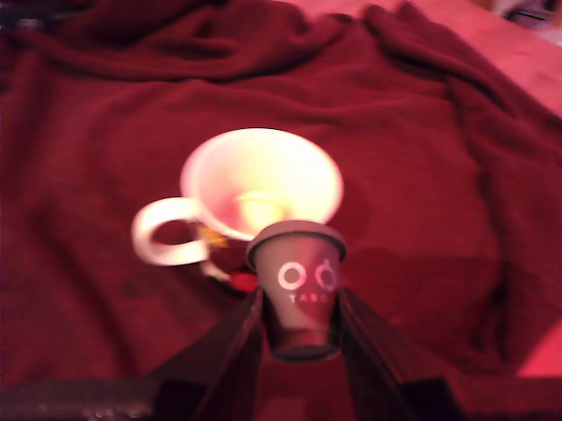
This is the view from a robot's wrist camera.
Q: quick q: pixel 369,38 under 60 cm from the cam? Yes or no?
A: yes
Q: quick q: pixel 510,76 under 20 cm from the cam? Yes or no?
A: no
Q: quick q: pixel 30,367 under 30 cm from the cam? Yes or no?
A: yes
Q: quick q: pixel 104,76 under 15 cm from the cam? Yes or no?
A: no
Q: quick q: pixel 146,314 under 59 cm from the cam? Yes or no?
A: yes
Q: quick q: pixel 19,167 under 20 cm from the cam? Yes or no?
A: no
